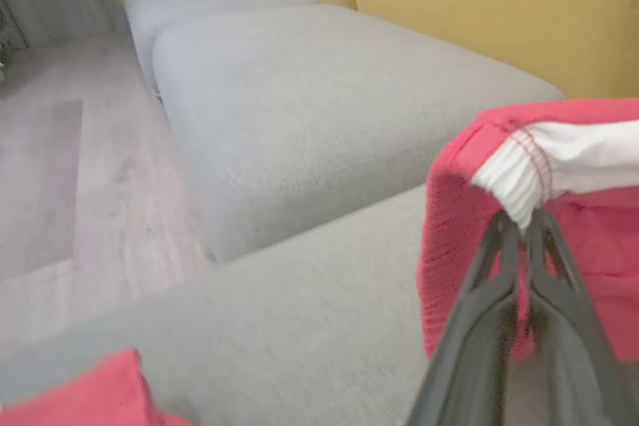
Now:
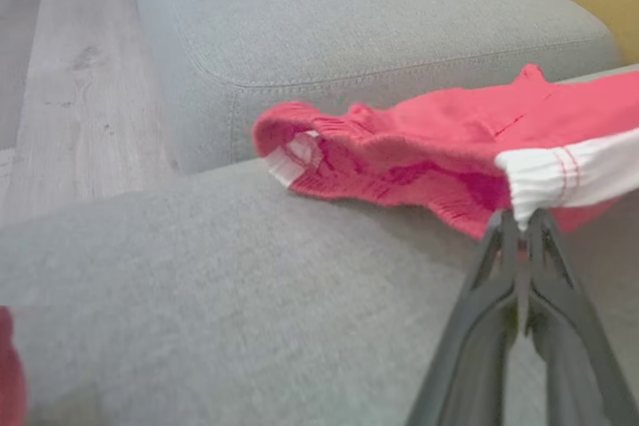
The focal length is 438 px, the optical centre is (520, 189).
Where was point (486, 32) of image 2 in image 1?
[454, 116]
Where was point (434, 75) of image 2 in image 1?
[412, 158]
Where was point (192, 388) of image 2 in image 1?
[242, 388]
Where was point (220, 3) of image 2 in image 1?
[240, 123]
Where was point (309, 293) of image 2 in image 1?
[311, 328]
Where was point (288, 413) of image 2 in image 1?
[299, 396]
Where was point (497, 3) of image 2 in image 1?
[462, 89]
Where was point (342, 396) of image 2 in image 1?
[331, 384]
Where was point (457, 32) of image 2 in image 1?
[429, 120]
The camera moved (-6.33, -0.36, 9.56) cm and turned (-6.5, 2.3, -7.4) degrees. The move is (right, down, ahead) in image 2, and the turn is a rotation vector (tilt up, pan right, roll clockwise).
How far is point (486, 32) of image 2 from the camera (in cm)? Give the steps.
Match in image 1: (454, 116)
Lens distortion: small
Without the rotation = (454, 116) rotated by (6.5, -2.3, 7.4) degrees = (447, 54)
Parallax in x = 447 - 486 = -39 px
Pixels from centre = 447 - 520 = -73 px
Depth = (focal length * move right - pixels from centre * move ahead) / parallax = (438 * (-6.33) - (-73) * 9.56) / (-39) = (-2772.54 - (-697.88)) / (-39) = -2074.66 / (-39) = 53.2 cm
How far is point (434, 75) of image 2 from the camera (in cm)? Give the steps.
Match in image 1: (412, 158)
Lens distortion: small
Without the rotation = (412, 158) rotated by (6.5, -2.3, 7.4) degrees = (400, 92)
Parallax in x = 400 - 434 = -34 px
Pixels from centre = 400 - 520 = -120 px
Depth = (focal length * move right - pixels from centre * move ahead) / parallax = (438 * (-6.33) - (-120) * 9.56) / (-34) = (-2772.54 - (-1147.2)) / (-34) = -1625.34 / (-34) = 47.8 cm
